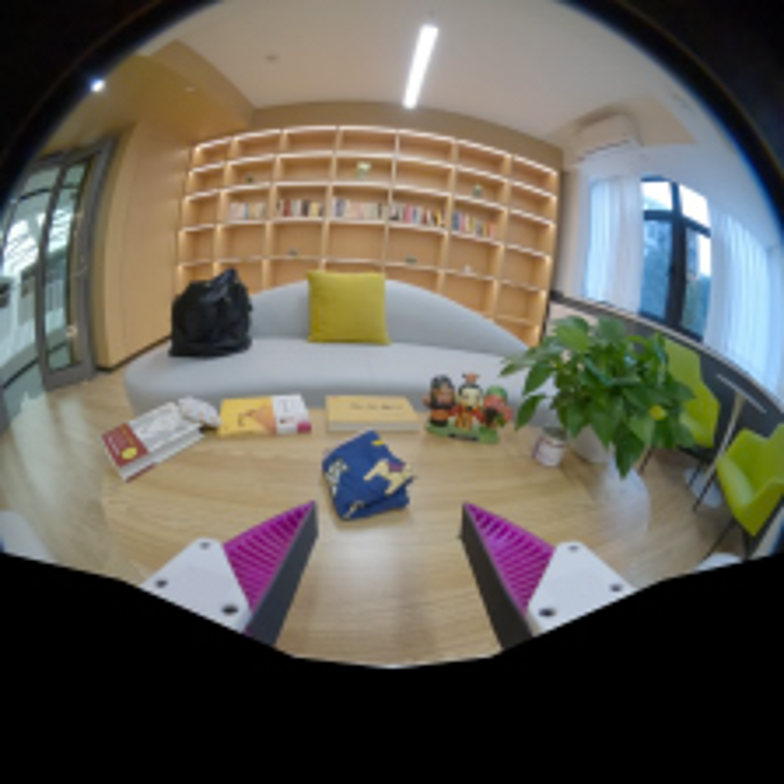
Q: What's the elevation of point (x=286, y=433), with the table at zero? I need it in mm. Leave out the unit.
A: 0
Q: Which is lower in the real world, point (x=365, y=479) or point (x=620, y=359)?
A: point (x=365, y=479)
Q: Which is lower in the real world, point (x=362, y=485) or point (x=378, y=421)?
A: point (x=378, y=421)
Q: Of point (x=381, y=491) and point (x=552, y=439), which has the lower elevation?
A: point (x=381, y=491)
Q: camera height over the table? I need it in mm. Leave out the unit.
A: 351
